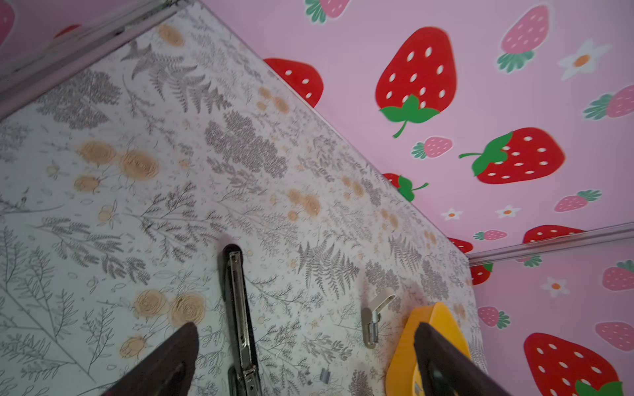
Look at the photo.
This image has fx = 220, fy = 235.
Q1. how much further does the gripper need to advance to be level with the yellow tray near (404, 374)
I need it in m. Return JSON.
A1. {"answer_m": 0.159}

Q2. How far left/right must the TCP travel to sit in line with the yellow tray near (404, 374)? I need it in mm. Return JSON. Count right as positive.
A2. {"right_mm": 170}

